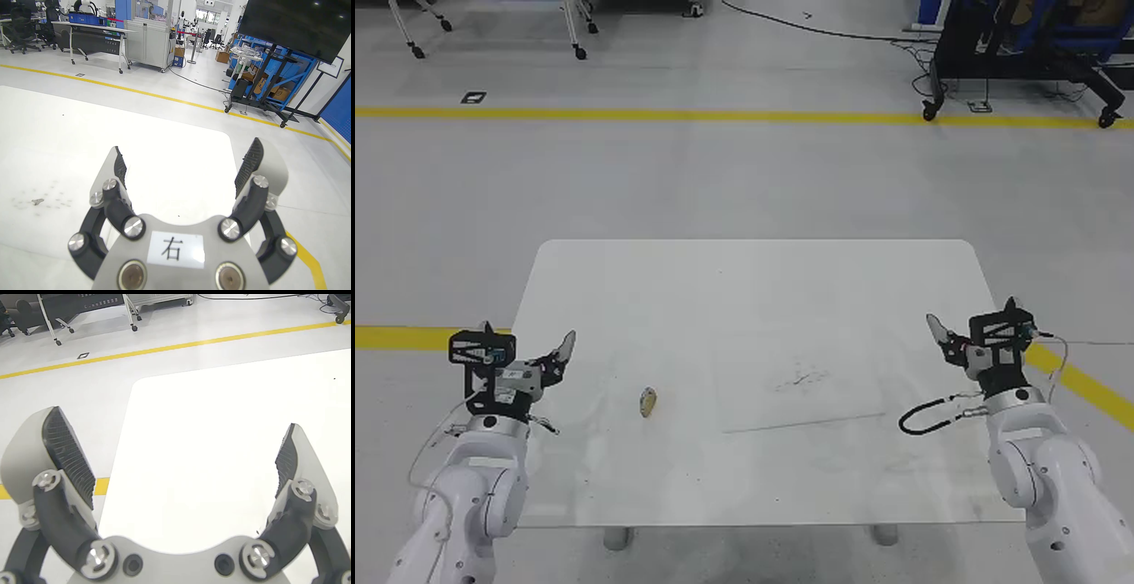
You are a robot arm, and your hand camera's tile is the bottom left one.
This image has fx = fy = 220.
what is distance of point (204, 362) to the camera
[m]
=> approximately 1.860 m
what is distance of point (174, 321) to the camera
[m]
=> approximately 2.596 m
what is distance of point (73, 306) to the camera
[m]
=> approximately 2.598 m
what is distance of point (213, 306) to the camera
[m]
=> approximately 2.688 m
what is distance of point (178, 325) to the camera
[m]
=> approximately 2.498 m
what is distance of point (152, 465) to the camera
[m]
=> approximately 0.352 m
